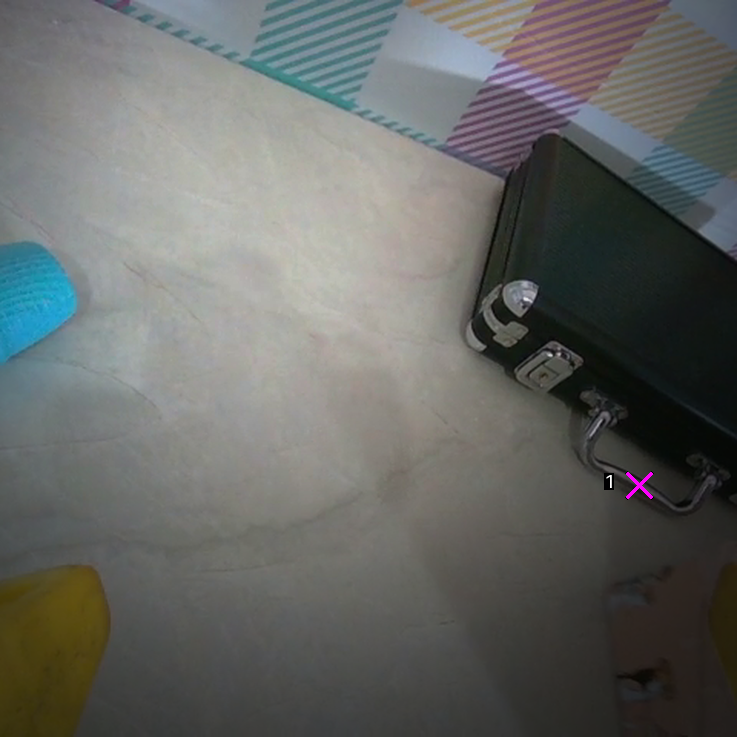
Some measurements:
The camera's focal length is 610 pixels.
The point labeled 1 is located 14 in from the end effector's fingertips.
